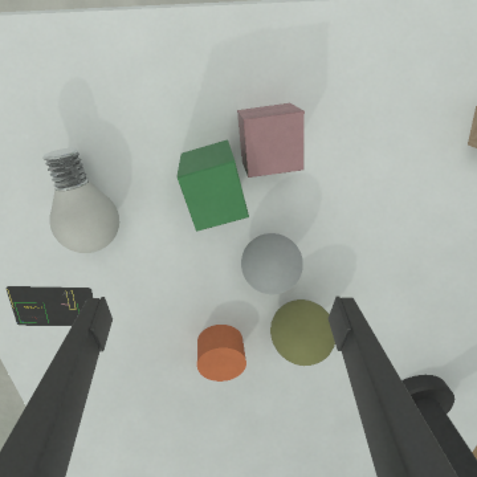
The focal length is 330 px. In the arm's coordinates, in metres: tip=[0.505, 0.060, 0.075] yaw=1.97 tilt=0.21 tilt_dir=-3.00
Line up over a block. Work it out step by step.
Block: at (211, 186)
Going straight down, the gripper lands at: (211, 197)
Offset right in the picture ~ 0.000 m
Offset up in the picture ~ 0.008 m
Picture right, in the arm's axes = (cos(yaw), sin(yaw)) = (cos(1.97), sin(1.97)) = (-0.389, 0.921)
Picture up, in the arm's axes = (-sin(yaw), cos(yaw)) = (-0.921, -0.389)
Move = offset right * picture right + offset up * picture up = 0.000 * (-0.389, 0.921) + 0.008 * (-0.921, -0.389) = (-0.007, -0.003) m
New position = tip + move = (0.505, 0.060) + (-0.007, -0.003) = (0.498, 0.057) m
Distance to move = sqrt((-0.007)**2 + (-0.003)**2) = 0.008 m
Lined up before the move (within 0.02 m)? 0.008 < 0.02, so yes
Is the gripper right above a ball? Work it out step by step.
Ball: at (272, 264)
Going straight down, the gripper lands at: (211, 197)
Offset right in the picture ~ 0.050 m
Offset up in the picture ~ -0.067 m
Picture right, in the arm's axes = (cos(yaw), sin(yaw)) = (cos(1.97), sin(1.97)) = (-0.389, 0.921)
Picture up, in the arm's axes = (-sin(yaw), cos(yaw)) = (-0.921, -0.389)
Move = offset right * picture right + offset up * picture up = 0.050 * (-0.389, 0.921) + (-0.067) * (-0.921, -0.389) = (0.042, 0.072) m
New position = tip + move = (0.505, 0.060) + (0.042, 0.072) = (0.547, 0.132) m
Distance to move = sqrt(0.042**2 + 0.072**2) = 0.083 m
Lined up (within 0.02 m)? 0.083 >= 0.02, so no
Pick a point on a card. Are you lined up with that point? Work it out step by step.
Card: at (47, 305)
Going straight down, the gripper lands at: (211, 197)
Offset right in the picture ~ -0.176 m
Offset up in the picture ~ -0.145 m
Picture right, in the arm's axes = (cos(yaw), sin(yaw)) = (cos(1.97), sin(1.97)) = (-0.389, 0.921)
Picture up, in the arm's axes = (-sin(yaw), cos(yaw)) = (-0.921, -0.389)
Move = offset right * picture right + offset up * picture up = -0.176 * (-0.389, 0.921) + (-0.145) * (-0.921, -0.389) = (0.202, -0.106) m
New position = tip + move = (0.505, 0.060) + (0.202, -0.106) = (0.707, -0.046) m
Distance to move = sqrt(0.202**2 + (-0.106)**2) = 0.228 m
Lined up (within 0.02 m)? 0.228 >= 0.02, so no
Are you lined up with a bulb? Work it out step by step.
Bulb: at (78, 206)
Going straight down, the gripper lands at: (211, 197)
Offset right in the picture ~ -0.101 m
Offset up in the picture ~ -0.012 m
Picture right, in the arm's axes = (cos(yaw), sin(yaw)) = (cos(1.97), sin(1.97)) = (-0.389, 0.921)
Picture up, in the arm's axes = (-sin(yaw), cos(yaw)) = (-0.921, -0.389)
Move = offset right * picture right + offset up * picture up = -0.101 * (-0.389, 0.921) + (-0.012) * (-0.921, -0.389) = (0.050, -0.088) m
New position = tip + move = (0.505, 0.060) + (0.050, -0.088) = (0.555, -0.028) m
Distance to move = sqrt(0.050**2 + (-0.088)**2) = 0.101 m
Lined up (within 0.02 m)? 0.101 >= 0.02, so no
